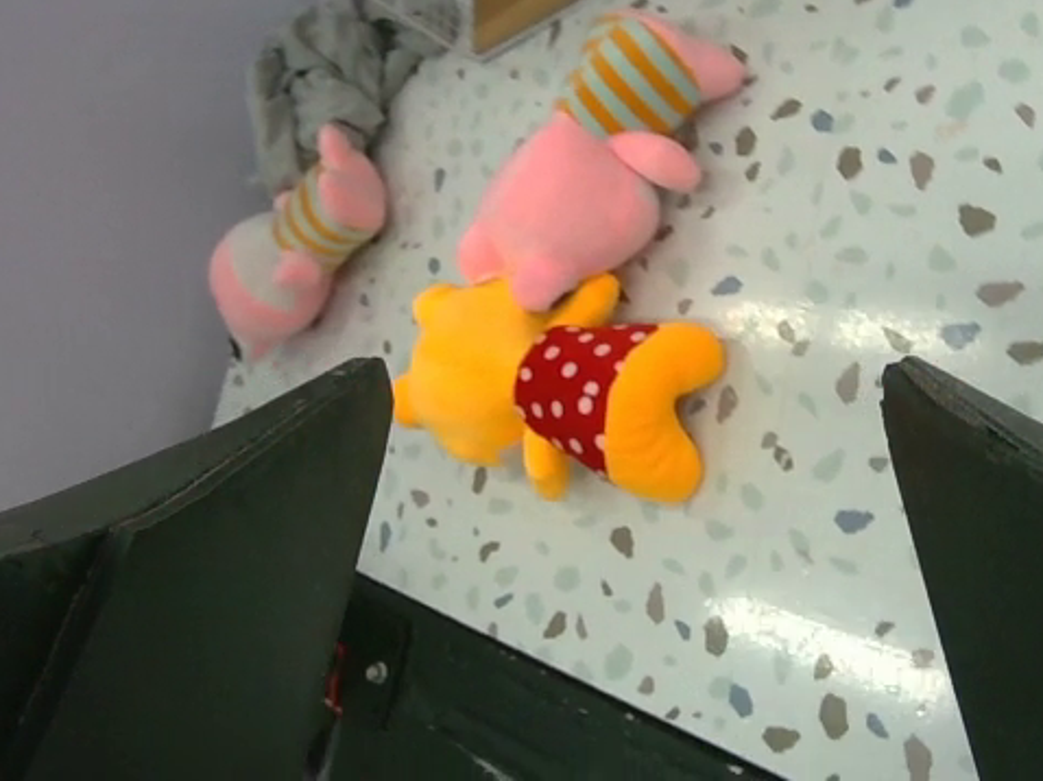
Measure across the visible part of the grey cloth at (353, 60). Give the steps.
True span ≈ 11.0 cm
Endpoints: (310, 7), (388, 104)
Span in the image = √((388 - 310)² + (104 - 7)²) = 124 px
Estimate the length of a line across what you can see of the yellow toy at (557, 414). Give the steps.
True span ≈ 11.2 cm
Endpoints: (555, 498), (562, 302)
Span in the image = √((562 - 555)² + (498 - 302)²) = 196 px
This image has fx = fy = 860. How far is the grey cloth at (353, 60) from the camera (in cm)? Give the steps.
Depth = focal length · true span / span in the image = 860 · 11.0 / 124 = 76.3 cm
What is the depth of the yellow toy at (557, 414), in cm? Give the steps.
Depth = focal length · true span / span in the image = 860 · 11.2 / 196 = 49.1 cm
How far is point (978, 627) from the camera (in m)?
0.107
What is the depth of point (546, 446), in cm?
48.2
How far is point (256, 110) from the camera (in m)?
0.718
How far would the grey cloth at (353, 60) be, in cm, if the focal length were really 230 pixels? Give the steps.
Depth = focal length · true span / span in the image = 230 · 11.0 / 124 = 20.4 cm
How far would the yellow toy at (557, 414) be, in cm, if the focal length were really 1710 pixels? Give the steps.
Depth = focal length · true span / span in the image = 1710 · 11.2 / 196 = 97.7 cm
